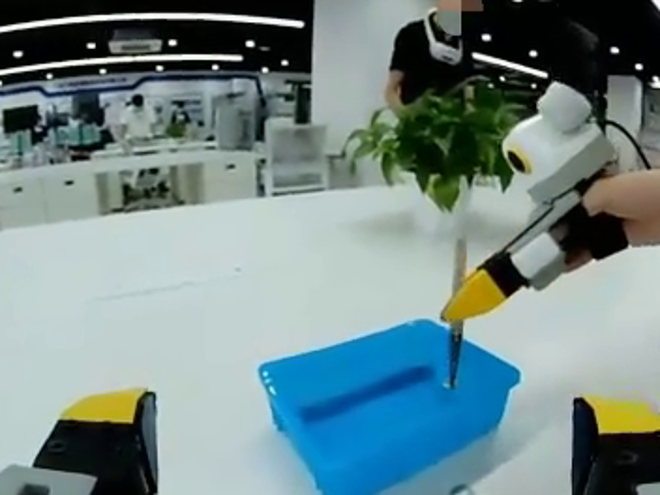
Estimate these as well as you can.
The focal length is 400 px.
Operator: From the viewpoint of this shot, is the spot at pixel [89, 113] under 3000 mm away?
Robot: No
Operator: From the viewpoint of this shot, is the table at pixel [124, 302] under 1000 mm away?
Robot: Yes
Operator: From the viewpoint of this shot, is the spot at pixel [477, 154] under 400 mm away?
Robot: No
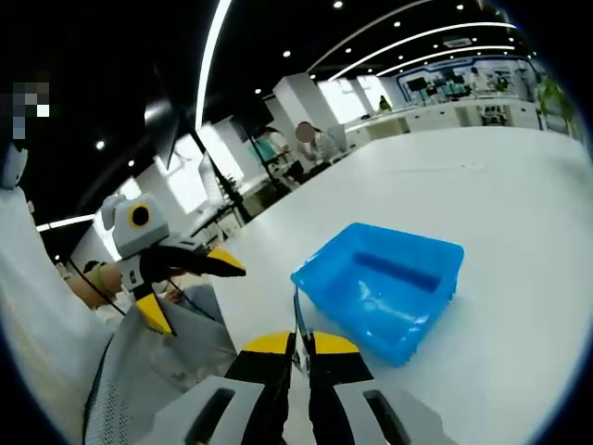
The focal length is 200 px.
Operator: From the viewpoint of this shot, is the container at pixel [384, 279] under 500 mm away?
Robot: Yes
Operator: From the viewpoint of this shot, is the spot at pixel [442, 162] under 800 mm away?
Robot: Yes
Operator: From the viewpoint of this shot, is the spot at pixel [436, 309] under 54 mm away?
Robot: No
